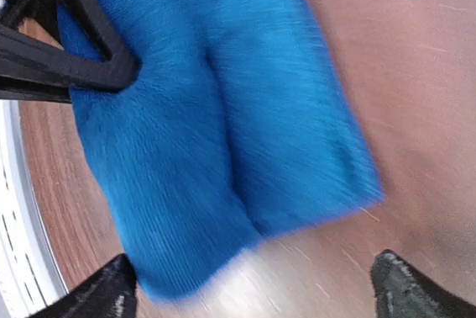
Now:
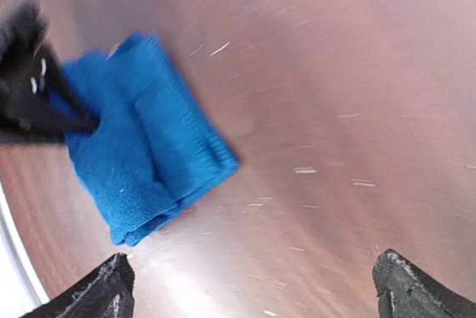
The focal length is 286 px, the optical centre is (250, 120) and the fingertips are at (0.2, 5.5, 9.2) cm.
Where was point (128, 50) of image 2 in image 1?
out of view
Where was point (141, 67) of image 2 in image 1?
out of view
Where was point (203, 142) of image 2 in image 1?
[333, 145]
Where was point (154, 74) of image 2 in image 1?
[260, 2]
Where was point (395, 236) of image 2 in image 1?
out of view
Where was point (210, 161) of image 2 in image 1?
[340, 178]
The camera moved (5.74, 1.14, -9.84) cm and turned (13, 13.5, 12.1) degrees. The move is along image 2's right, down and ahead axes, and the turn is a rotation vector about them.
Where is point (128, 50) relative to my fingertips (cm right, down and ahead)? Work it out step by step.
In image 1: out of view, so can't triangulate
Depth ≈ 24.3 cm
Right of the camera ≈ -11.3 cm
Down from the camera ≈ -6.5 cm
Offset = (right, down, depth) − fingertips = (-11.3, -6.5, 24.3) − (0.2, 5.5, 9.2) = (-11.5, -12.0, 15.1) cm
Would the fingertips close on that exact spot? no
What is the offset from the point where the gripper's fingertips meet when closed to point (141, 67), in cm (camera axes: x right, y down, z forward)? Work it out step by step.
In image 1: out of view, so can't triangulate
Depth ≈ 23.5 cm
Right of the camera ≈ -9.5 cm
Down from the camera ≈ -4.6 cm
Offset = (right, down, depth) − fingertips = (-9.5, -4.6, 23.5) − (0.2, 5.5, 9.2) = (-9.7, -10.1, 14.3) cm
Would the fingertips close on that exact spot? no
